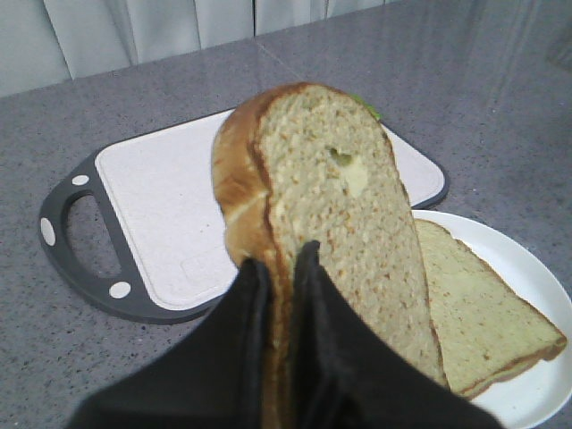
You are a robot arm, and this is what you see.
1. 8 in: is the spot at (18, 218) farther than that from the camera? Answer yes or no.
Yes.
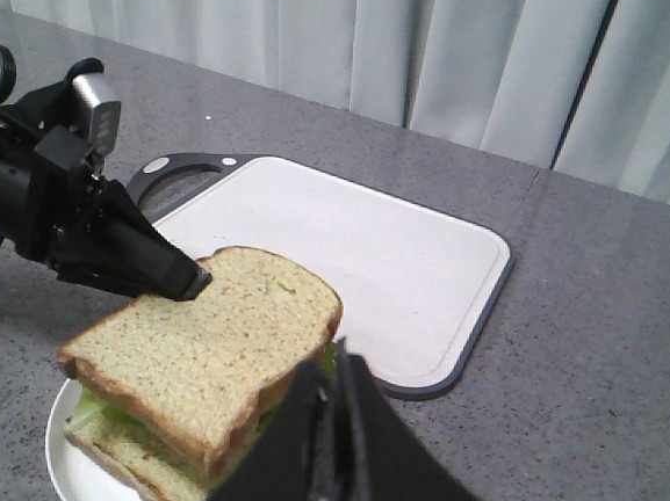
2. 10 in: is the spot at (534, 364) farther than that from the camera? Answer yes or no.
Yes.
